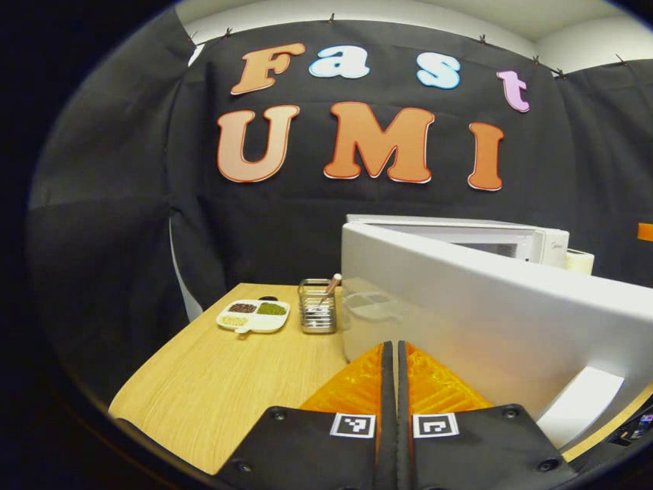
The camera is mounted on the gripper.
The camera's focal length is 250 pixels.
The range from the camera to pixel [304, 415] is 7.3 cm.
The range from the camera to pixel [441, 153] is 73.4 cm.
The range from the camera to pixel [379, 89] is 72.7 cm.
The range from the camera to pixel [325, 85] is 74.5 cm.
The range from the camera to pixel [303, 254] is 87.2 cm.
